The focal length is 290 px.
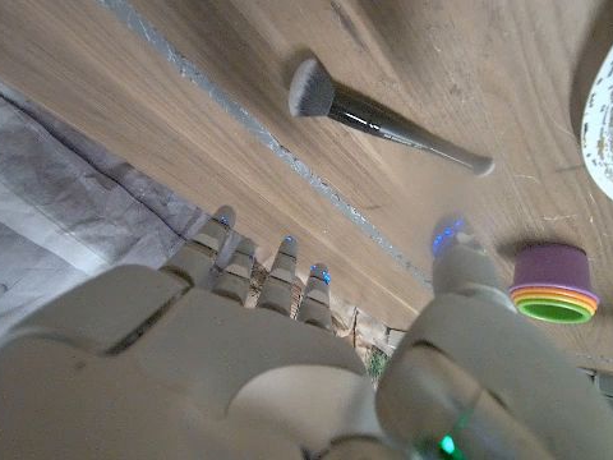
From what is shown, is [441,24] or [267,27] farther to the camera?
[267,27]

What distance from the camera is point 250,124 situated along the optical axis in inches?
10.14

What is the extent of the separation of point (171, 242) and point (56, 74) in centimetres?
24.1

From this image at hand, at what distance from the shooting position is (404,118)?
0.669ft

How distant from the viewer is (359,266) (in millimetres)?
475

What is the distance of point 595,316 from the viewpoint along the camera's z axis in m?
0.368

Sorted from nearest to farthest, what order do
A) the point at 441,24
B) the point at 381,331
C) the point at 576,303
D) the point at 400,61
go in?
the point at 441,24, the point at 400,61, the point at 576,303, the point at 381,331

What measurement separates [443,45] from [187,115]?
22.1 centimetres

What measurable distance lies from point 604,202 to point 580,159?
5.2 centimetres

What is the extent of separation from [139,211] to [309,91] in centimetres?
35.5

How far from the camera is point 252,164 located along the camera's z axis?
313 millimetres

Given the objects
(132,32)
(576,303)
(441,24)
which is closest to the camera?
(441,24)

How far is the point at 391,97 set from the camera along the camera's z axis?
192mm

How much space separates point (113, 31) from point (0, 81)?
24.0 cm

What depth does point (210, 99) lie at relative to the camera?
24.4 cm

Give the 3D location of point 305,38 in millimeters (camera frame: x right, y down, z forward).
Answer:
(-1, -106, 176)

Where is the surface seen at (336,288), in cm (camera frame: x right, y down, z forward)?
(6.5, 12.0, 63.7)

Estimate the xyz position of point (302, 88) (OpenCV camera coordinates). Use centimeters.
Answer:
(-0.3, -8.2, 18.3)

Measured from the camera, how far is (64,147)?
36.9cm

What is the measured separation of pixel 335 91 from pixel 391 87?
3.5 cm

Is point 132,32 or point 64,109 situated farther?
point 64,109

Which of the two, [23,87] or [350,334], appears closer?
[23,87]

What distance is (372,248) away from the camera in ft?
1.325
